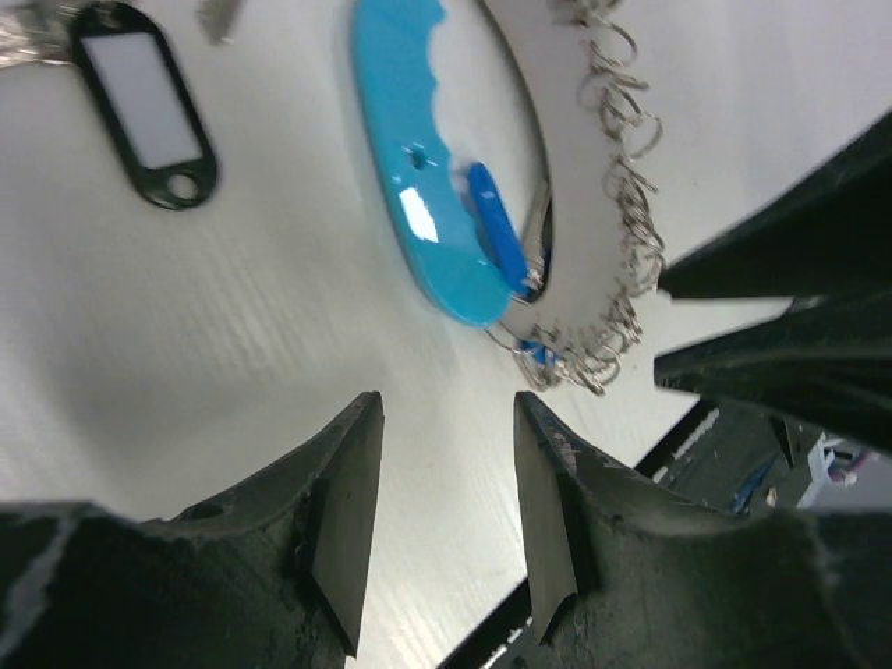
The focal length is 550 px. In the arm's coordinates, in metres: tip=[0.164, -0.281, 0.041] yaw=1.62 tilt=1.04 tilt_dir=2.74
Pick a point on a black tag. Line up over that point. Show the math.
Black tag: at (121, 55)
Where the gripper would land: (386, 394)
Gap right in the image ≈ -0.074 m
Gap up in the image ≈ 0.087 m
Image right, in the arm's axes = (cos(yaw), sin(yaw)) = (cos(1.62), sin(1.62)) = (-0.049, 0.999)
Image up, in the arm's axes = (-sin(yaw), cos(yaw)) = (-0.999, -0.049)
Move = gap right × image right + gap up × image up = -0.074 × (-0.049, 0.999) + 0.087 × (-0.999, -0.049) = (-0.083, -0.078) m
New position = tip + move = (0.164, -0.281) + (-0.083, -0.078) = (0.081, -0.359) m
Distance to move = √((-0.083)² + (-0.078)²) = 0.114 m
Already lined up (within 0.02 m)? 0.114 ≥ 0.02, so no
